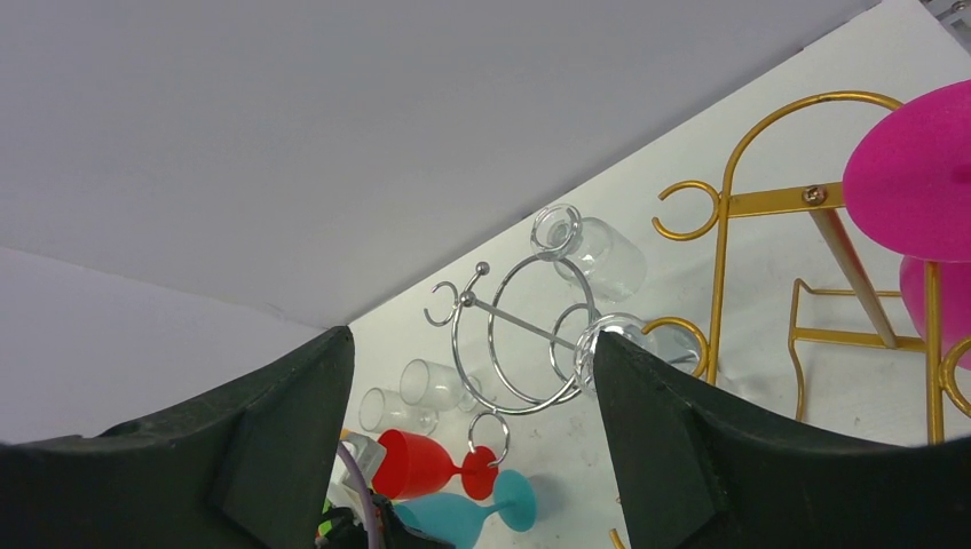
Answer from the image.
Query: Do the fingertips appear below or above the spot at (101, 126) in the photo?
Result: below
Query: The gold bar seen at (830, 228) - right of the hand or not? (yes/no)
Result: yes
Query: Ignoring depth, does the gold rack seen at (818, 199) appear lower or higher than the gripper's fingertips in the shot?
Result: higher
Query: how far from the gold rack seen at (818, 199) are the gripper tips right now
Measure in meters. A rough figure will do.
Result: 0.17
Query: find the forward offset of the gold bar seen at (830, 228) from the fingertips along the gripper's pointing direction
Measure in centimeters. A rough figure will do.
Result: 9
